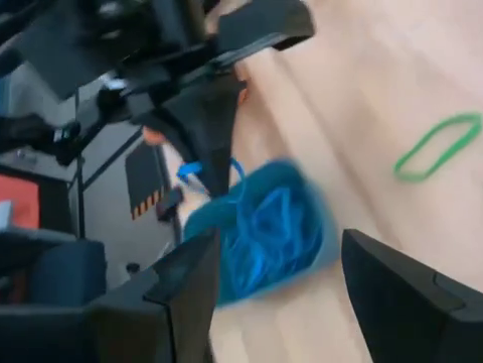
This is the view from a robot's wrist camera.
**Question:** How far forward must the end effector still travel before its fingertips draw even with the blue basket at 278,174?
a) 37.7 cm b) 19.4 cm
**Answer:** b)

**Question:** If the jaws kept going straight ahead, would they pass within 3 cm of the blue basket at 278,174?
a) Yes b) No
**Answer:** b)

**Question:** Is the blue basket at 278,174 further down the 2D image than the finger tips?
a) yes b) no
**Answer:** b)

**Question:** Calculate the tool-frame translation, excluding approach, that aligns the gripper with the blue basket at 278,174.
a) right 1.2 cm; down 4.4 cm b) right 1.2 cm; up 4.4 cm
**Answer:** a)

